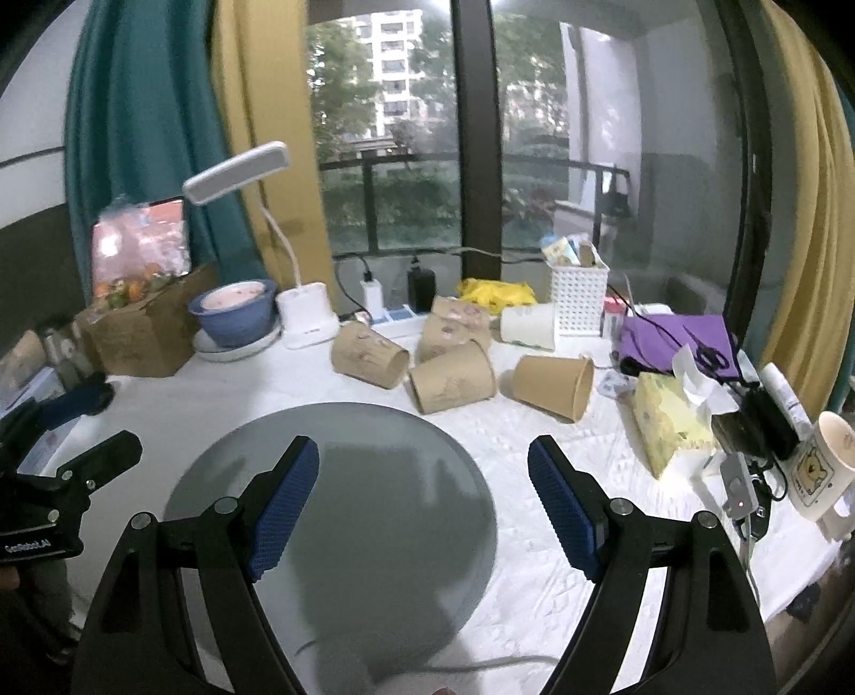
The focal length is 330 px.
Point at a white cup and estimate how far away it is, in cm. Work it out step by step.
Location: (523, 324)
Edges: (527, 306), (527, 345)
Size in pixels = 345 - 306 = 39 px
Actual size ≈ 5.7 cm
Distance from the camera = focal length × actual size / size in pixels = 330 × 5.7 / 39 = 48.2 cm
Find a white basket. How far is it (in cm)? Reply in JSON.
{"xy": [577, 288], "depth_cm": 45.8}
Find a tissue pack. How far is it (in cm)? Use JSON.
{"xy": [678, 442], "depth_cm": 21.8}
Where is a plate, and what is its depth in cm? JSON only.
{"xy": [206, 348], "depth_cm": 47.8}
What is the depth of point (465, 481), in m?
0.272
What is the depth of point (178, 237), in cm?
46.7
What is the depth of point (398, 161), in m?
0.568
